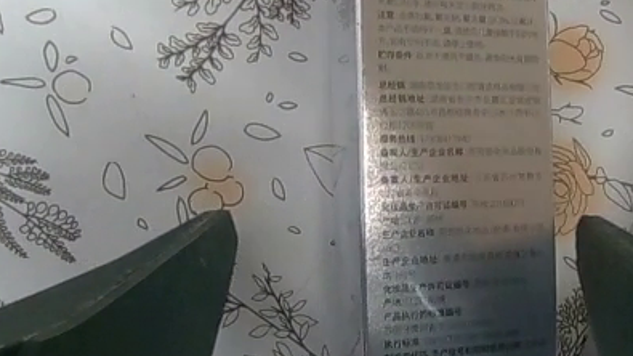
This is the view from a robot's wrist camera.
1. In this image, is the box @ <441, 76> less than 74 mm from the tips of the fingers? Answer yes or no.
yes
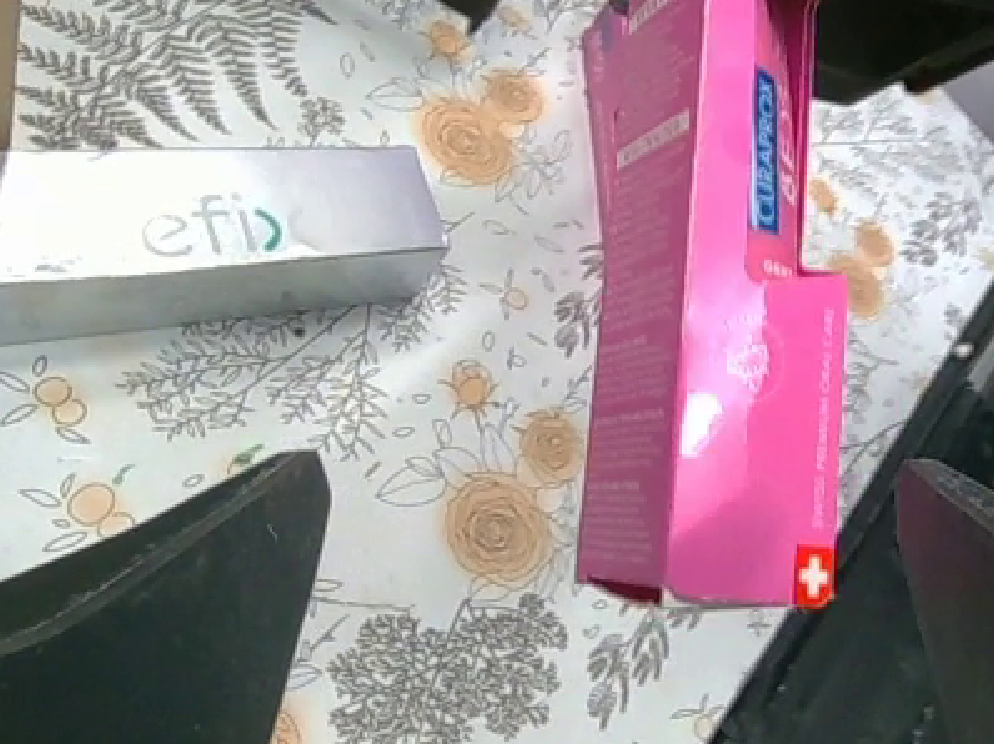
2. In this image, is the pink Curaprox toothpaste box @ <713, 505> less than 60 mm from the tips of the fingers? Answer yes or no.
yes
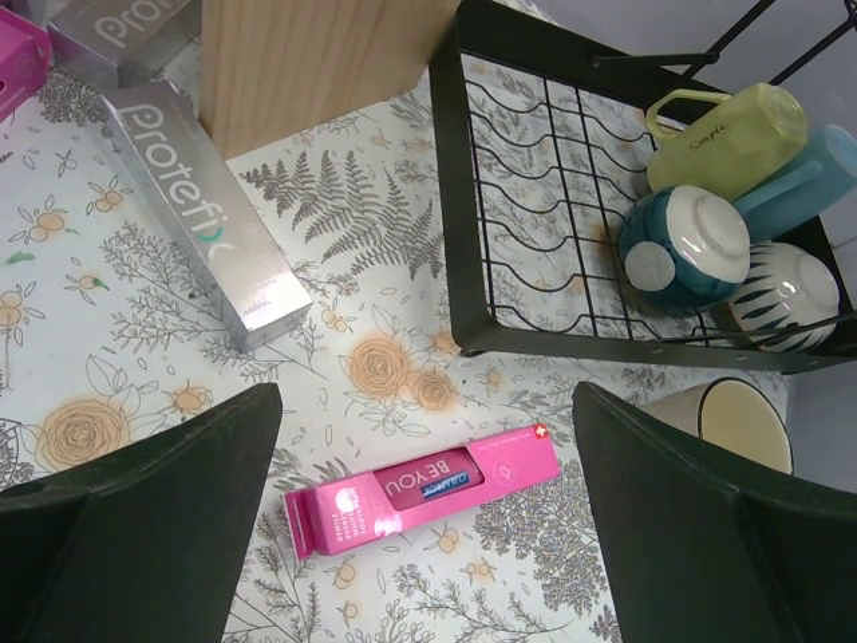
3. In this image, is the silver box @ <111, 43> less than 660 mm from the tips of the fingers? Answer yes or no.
yes
